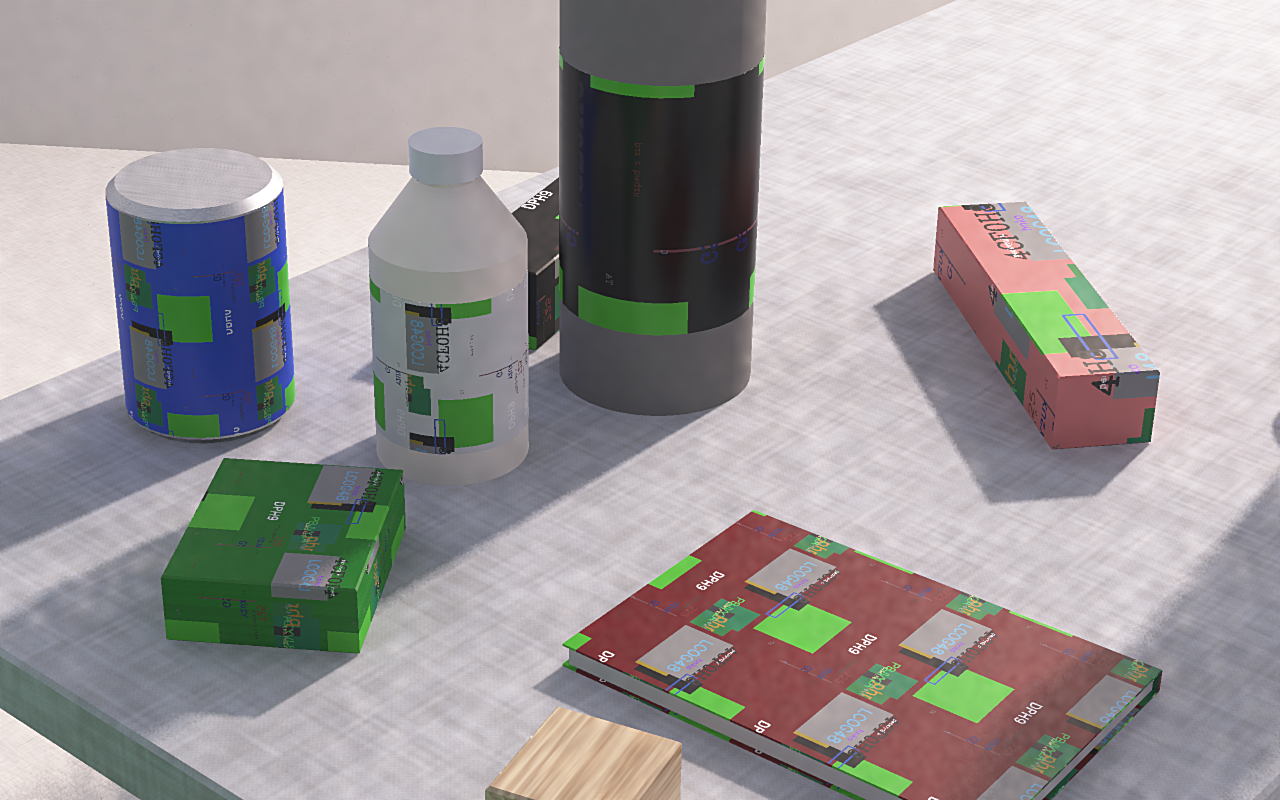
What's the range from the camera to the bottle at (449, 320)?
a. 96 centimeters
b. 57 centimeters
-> a
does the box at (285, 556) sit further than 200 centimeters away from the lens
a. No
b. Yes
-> a
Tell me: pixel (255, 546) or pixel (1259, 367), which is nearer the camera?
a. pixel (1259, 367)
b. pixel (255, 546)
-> b
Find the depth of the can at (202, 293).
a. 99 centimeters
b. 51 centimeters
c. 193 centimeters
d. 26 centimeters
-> a
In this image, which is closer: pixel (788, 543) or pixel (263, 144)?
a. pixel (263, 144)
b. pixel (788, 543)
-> b
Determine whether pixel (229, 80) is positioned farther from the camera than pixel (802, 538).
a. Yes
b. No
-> a
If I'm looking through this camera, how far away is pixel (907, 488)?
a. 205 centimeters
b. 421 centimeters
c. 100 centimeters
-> c
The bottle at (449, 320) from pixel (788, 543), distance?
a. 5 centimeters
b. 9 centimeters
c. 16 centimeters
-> c
